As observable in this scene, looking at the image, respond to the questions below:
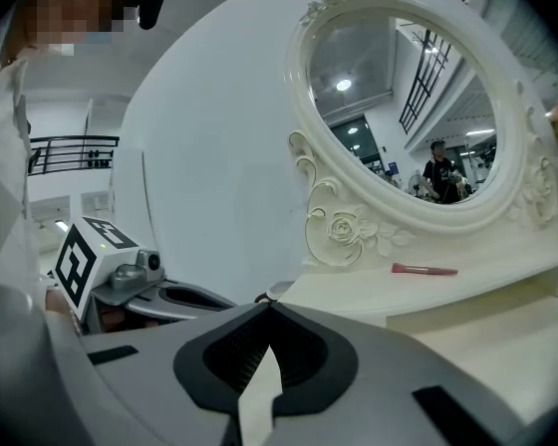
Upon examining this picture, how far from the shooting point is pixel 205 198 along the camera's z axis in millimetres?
550

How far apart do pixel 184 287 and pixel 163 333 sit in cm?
11.4

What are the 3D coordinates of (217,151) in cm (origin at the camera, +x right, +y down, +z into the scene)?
(-21.7, -25.7, 48.7)

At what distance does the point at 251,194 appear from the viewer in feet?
1.437

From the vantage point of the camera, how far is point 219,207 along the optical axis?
1.693 feet

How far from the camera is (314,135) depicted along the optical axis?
0.910ft

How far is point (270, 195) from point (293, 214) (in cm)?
8.5

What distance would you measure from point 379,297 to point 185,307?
244 mm

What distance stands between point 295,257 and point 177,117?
35.32 inches

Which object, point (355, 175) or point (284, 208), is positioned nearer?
point (355, 175)

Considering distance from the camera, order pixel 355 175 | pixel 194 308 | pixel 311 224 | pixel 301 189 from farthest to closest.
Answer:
1. pixel 301 189
2. pixel 311 224
3. pixel 355 175
4. pixel 194 308

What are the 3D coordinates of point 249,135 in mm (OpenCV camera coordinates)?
(-87, -263, 413)

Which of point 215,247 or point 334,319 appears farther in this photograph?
point 215,247

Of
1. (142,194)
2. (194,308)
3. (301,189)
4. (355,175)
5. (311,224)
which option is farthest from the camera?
(142,194)

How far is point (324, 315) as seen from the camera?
8.1 cm

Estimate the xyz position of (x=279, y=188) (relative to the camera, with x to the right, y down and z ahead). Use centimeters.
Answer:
(0.1, -9.1, 39.2)

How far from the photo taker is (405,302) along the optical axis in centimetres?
14.9

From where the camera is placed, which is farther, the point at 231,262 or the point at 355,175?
the point at 231,262

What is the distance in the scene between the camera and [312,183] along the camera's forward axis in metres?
0.310

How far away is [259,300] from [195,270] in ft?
1.577

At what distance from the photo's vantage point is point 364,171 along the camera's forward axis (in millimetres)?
246

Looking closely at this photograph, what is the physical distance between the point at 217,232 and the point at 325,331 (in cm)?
54.0

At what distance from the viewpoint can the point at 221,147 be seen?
1.555ft
